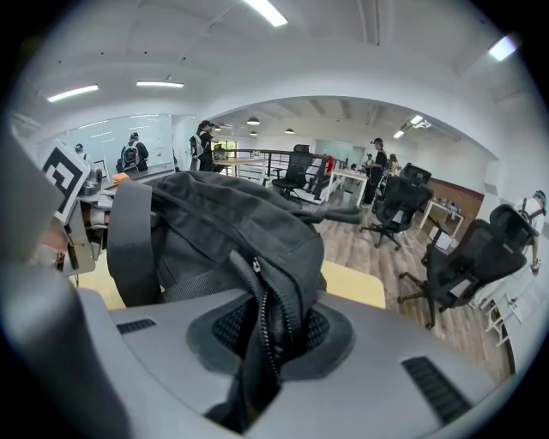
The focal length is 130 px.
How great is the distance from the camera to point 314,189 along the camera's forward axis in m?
2.770

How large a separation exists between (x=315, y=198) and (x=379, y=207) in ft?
4.571

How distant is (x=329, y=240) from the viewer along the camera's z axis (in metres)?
1.611

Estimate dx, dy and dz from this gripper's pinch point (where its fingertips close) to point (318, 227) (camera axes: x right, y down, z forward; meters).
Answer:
(0.641, 0.058, 1.753)

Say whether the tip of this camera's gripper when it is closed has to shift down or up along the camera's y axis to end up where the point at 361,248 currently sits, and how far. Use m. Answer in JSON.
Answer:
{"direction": "down", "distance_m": 0.316}

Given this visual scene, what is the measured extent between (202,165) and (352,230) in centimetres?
305.8

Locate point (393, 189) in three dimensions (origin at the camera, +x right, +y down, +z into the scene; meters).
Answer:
(1.308, -0.347, 1.129)

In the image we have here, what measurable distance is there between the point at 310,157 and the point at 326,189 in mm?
1116

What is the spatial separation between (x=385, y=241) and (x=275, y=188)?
225.6cm

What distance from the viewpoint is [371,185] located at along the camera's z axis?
8.606 ft

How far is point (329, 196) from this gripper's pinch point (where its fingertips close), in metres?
3.553

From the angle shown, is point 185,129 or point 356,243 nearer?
point 356,243

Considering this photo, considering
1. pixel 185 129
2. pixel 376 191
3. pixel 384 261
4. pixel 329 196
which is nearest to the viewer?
pixel 384 261

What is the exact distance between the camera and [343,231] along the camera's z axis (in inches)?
72.00

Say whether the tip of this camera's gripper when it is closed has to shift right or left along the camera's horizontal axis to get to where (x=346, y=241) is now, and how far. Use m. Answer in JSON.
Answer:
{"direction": "right", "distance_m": 0.957}

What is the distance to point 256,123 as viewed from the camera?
174.49 inches

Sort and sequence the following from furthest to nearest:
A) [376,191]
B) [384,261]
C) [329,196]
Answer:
[329,196]
[376,191]
[384,261]

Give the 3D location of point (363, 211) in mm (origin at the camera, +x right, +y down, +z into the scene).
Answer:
(2006, -203, 2641)

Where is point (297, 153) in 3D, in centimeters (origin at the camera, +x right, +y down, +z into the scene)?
(42.2, -132.2, 236.2)

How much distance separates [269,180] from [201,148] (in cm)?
157.6

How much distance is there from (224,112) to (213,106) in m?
0.618

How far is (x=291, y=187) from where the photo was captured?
216.4cm

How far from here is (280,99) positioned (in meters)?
2.219

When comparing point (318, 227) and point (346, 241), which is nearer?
point (346, 241)

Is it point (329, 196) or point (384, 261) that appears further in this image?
point (329, 196)

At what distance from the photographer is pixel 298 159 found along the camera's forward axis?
92.91 inches

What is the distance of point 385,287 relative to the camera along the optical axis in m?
0.981
